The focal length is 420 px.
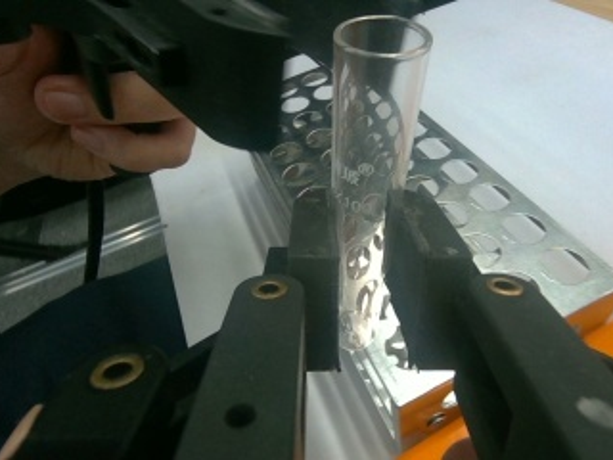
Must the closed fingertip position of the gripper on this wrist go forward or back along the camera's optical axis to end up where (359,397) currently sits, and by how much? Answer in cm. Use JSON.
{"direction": "forward", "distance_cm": 9.9}

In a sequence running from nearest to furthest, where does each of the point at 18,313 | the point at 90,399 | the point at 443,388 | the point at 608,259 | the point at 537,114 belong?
the point at 90,399
the point at 443,388
the point at 608,259
the point at 537,114
the point at 18,313

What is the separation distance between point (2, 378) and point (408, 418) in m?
0.30

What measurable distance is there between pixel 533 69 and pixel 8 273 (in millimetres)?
1421

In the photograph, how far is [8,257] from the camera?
1302 millimetres

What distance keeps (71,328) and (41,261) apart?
112.1 centimetres

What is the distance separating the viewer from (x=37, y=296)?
119.2cm

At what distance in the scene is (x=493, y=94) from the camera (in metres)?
0.37

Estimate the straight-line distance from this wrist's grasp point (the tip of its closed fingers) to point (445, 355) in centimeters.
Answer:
3.7

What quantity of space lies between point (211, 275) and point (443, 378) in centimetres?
18.7

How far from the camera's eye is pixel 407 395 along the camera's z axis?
13.8 centimetres

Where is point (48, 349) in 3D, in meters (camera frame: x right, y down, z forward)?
(-0.187, 0.087, 0.313)

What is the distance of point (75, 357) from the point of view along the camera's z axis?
1.019ft

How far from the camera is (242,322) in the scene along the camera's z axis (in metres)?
0.06

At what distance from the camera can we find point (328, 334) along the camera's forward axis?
79 millimetres

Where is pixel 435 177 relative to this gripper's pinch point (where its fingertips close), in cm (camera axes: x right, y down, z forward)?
(4.9, -3.3, 9.4)

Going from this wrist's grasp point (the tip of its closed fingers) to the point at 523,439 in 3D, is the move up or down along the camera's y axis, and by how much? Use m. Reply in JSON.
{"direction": "down", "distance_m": 0.020}

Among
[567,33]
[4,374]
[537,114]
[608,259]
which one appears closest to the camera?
[608,259]

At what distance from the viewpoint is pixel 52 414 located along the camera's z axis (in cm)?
5.2

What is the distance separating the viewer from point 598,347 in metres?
0.16

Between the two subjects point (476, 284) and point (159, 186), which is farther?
point (159, 186)

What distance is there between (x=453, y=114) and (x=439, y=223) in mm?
308

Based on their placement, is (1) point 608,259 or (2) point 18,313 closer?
(1) point 608,259

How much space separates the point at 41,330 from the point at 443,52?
1.480ft

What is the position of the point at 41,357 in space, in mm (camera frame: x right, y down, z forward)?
(-190, 92, 309)

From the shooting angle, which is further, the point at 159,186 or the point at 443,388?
the point at 159,186

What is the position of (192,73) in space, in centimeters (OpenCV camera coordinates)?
(-2.0, -2.7, 7.4)
